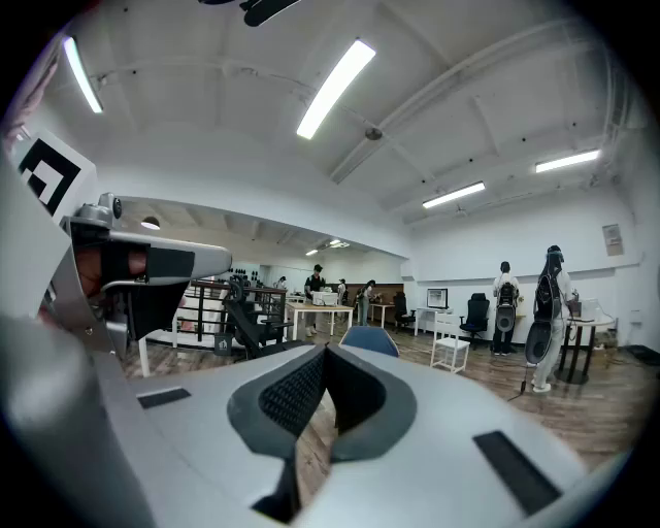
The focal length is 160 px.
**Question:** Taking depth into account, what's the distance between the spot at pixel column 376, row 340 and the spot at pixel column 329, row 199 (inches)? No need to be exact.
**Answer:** about 102 in

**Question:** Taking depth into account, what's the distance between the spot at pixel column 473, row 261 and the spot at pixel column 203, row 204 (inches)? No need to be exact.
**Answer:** about 203 in

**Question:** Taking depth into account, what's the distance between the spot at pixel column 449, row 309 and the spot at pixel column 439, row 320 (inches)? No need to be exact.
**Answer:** about 73 in

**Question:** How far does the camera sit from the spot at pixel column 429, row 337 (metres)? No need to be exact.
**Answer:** about 3.09 m

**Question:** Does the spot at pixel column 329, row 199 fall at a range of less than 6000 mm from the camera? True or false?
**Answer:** true

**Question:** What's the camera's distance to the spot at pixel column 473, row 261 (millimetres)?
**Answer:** about 2727 mm

